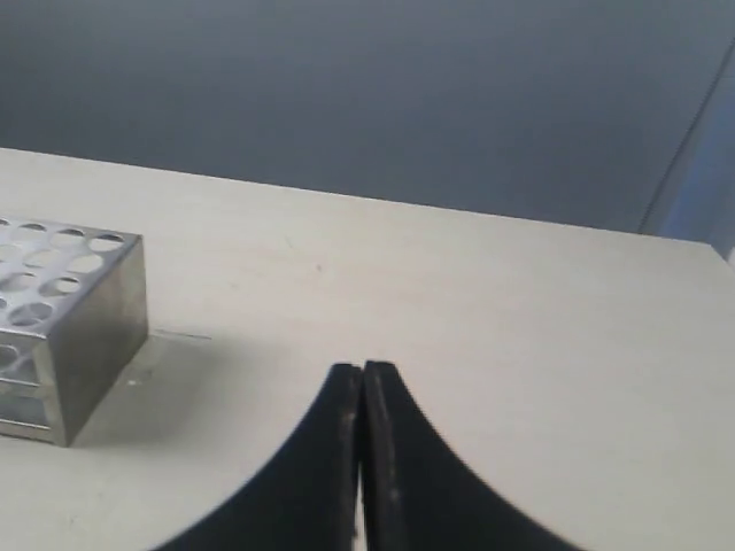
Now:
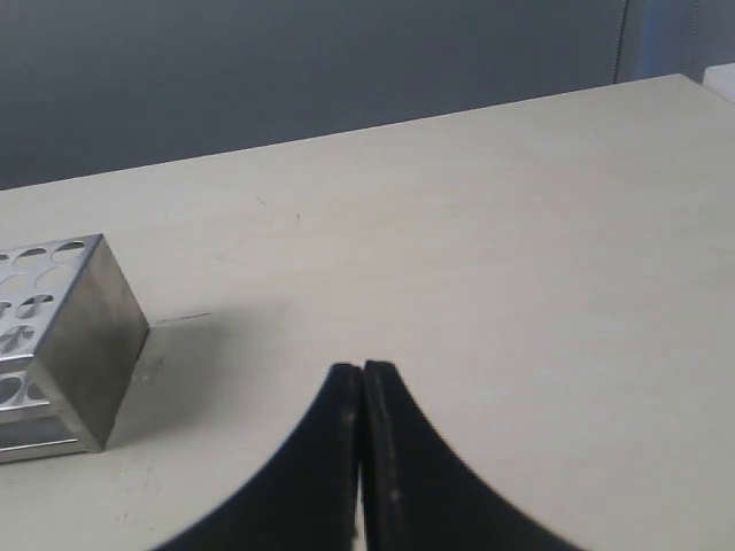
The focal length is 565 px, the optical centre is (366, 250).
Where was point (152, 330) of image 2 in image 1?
[150, 337]
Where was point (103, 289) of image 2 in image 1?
[123, 287]
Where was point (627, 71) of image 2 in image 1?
[654, 223]
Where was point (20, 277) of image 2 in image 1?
[52, 253]
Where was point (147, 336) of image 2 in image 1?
[144, 343]
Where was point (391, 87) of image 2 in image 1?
[432, 169]
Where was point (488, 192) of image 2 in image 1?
[504, 302]
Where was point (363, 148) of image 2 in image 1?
[395, 221]
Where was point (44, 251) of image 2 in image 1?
[81, 235]
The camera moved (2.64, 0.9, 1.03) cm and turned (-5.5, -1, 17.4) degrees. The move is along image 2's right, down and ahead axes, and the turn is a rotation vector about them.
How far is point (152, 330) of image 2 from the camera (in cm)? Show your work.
Match in image 1: (150, 337)
Lens distortion: small
With the camera's turn undone = (150, 337) rotated by (5.5, 1, -17.4) degrees = (191, 340)
Parallax in x = 191 - 152 = 39 px
Pixels from centre = 191 - 366 = -175 px
Depth = (focal length · move right - pixels from centre · move ahead) / parallax = (565 · 2.64 - (-175) · 1.03) / 39 = (1491.6 - (-180.25)) / 39 = 1671.85 / 39 = 42.9 cm
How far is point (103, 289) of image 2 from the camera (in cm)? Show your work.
Match in image 1: (123, 287)
Lens distortion: small
With the camera's turn undone = (123, 287) rotated by (5.5, 1, -17.4) degrees = (150, 302)
Parallax in x = 150 - 103 = 47 px
Pixels from centre = 150 - 366 = -216 px
Depth = (focal length · move right - pixels from centre · move ahead) / parallax = (565 · 2.64 - (-216) · 1.03) / 47 = (1491.6 - (-222.48)) / 47 = 1714.08 / 47 = 36.5 cm
